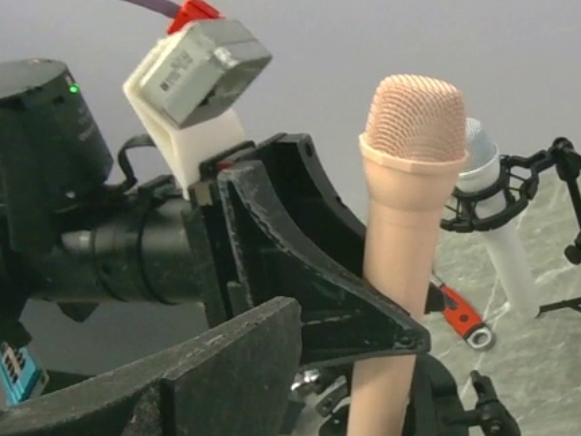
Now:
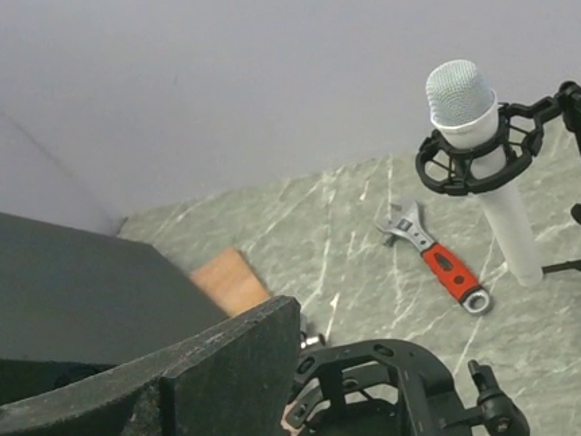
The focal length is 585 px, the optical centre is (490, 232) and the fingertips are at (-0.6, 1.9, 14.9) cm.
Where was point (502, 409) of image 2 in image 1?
[496, 413]
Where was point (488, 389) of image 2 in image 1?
[486, 396]
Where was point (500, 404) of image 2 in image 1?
[495, 408]
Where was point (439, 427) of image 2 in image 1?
[439, 419]
